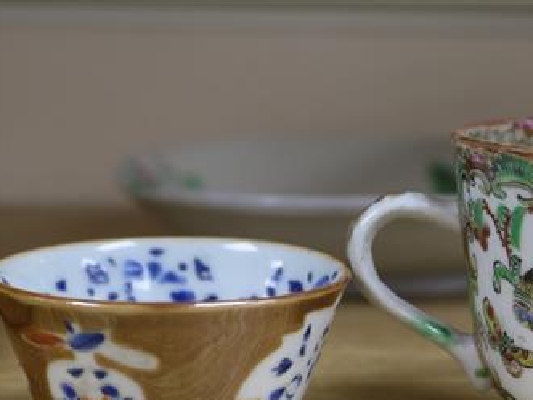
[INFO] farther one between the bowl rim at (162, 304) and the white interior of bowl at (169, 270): the white interior of bowl
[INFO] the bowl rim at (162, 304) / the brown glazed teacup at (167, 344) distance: 8mm
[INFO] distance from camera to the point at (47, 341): 395mm
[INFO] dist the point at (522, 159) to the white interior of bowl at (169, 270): 101mm
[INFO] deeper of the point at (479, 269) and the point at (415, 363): the point at (415, 363)
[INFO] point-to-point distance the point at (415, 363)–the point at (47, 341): 134mm
